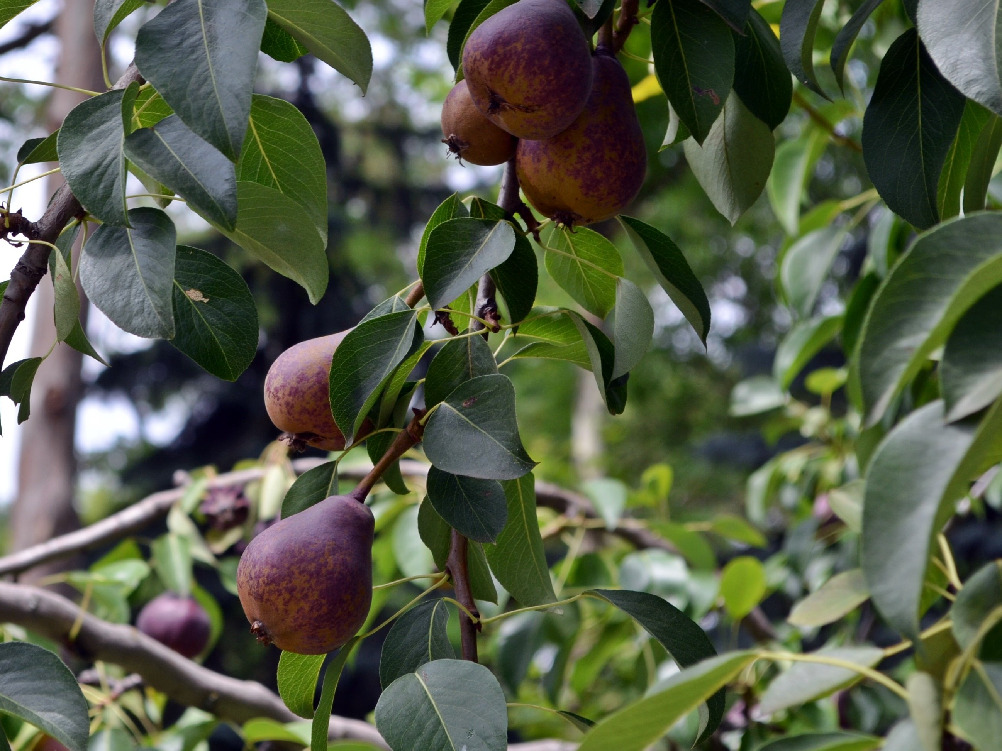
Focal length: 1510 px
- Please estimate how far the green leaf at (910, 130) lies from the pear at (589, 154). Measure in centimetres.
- Around 13.6 centimetres, point to point.
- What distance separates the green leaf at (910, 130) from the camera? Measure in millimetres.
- Its depth is about 632 millimetres.
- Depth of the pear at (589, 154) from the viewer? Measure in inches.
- Looks like 24.6 inches.
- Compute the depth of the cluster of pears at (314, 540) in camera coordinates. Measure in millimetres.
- Somewhere near 602 millimetres.
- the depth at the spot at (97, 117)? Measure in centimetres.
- The spot at (97, 117) sits about 59.8 centimetres away.
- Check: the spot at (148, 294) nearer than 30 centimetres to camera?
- No.
